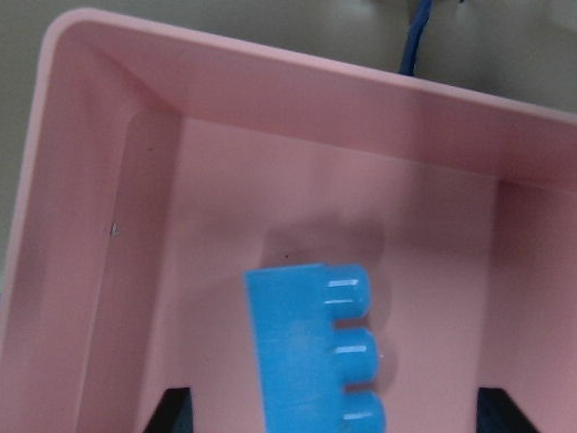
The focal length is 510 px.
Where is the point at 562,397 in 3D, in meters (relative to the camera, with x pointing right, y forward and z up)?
(0.162, 0.300, -0.107)

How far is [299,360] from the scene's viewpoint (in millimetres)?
243

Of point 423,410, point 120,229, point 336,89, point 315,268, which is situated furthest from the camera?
point 423,410

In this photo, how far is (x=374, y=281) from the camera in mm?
285

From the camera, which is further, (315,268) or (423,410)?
(423,410)

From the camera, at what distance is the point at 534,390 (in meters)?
0.297

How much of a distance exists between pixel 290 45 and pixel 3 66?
148 millimetres

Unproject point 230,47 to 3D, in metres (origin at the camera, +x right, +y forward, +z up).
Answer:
(-0.019, 0.173, 0.057)

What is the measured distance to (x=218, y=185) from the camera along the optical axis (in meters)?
0.274

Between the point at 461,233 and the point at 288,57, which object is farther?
the point at 461,233

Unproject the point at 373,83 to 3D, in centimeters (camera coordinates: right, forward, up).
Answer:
(3.1, 18.4, 4.8)

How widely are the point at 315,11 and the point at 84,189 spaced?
0.157 metres

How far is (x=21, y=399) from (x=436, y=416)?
8.37 inches

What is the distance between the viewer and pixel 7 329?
0.546 feet

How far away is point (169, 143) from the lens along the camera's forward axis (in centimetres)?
27.1

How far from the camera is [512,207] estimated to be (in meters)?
0.296

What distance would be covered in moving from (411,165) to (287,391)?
0.457 ft

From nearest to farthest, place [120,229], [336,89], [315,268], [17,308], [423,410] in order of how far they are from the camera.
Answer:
[17,308] < [336,89] < [315,268] < [120,229] < [423,410]

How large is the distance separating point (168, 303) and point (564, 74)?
264 millimetres

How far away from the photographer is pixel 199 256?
27.3 cm

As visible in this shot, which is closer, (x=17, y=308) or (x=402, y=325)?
(x=17, y=308)

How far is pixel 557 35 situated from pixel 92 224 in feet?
0.925

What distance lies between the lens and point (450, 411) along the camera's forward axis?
29.0cm
